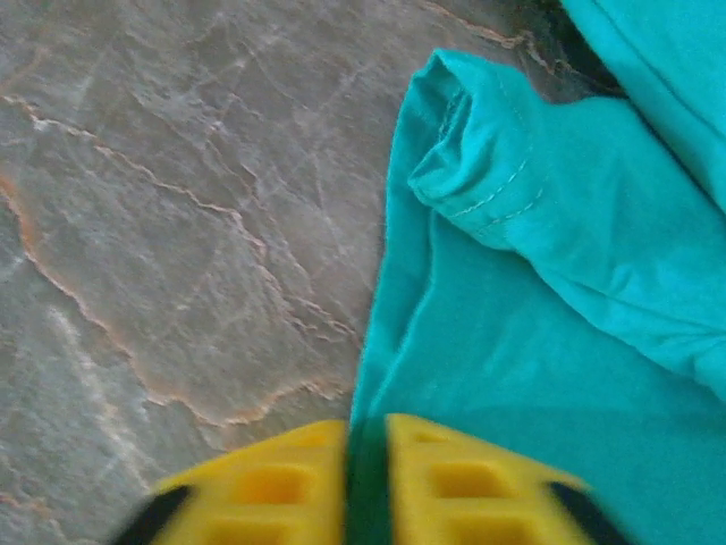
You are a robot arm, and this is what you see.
The camera sees the rolled sleeve at pixel (477, 170) at a depth of 9 cm.
From the surface at (388, 189) to the surface at (162, 457) it is 8 cm.
Of the surface at (315, 439) and the surface at (370, 162), the one nearer the lens is the surface at (315, 439).
The estimated depth of the teal hem at pixel (366, 454) from the camera is 9 cm.
The surface at (562, 467) has a depth from the camera of 10 cm.
The camera sees the surface at (14, 290) at a depth of 9 cm.
